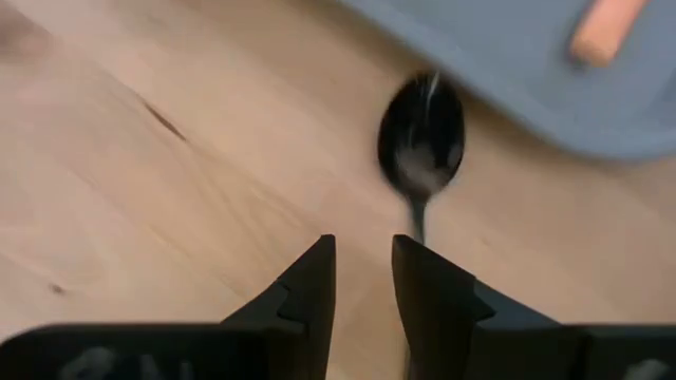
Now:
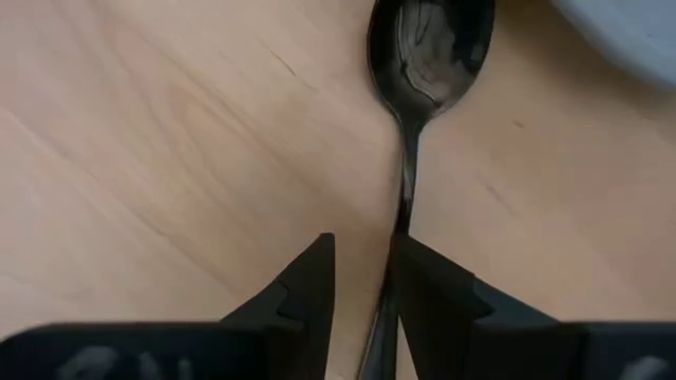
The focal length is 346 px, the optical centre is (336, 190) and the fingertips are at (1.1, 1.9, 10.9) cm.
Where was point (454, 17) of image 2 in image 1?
[437, 127]
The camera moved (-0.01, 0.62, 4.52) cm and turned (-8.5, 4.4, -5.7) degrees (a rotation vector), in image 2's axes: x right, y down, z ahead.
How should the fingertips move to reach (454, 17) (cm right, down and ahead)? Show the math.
Same point in image 1: (437, 127)
Lens distortion: small
With the camera's turn undone = (437, 127) rotated by (8.5, -4.4, 5.7) degrees = (420, 83)
Shift in y = 83 - 17 = 66 px
Pixels from centre = 83 - 190 = -107 px
Depth = (focal length × move down - pixels from centre × move ahead) / shift = (346 × 0.62 - (-107) × 4.52) / 66 = (214.52 - (-483.64)) / 66 = 698.16 / 66 = 10.6 cm
Right of the camera = (x - centre x) × depth / focal length = (454 - 336) × 10.6 / 346 = 3.6 cm
Down from the camera = (y - centre y) × depth / focal length = (17 - 190) × 10.6 / 346 = -5.3 cm
From the fingertips = (right, down, depth) - fingertips = (3.6, -5.3, 10.6) - (1.1, 1.9, 10.9) = (2.5, -7.2, -0.3) cm
Between the fingers? no
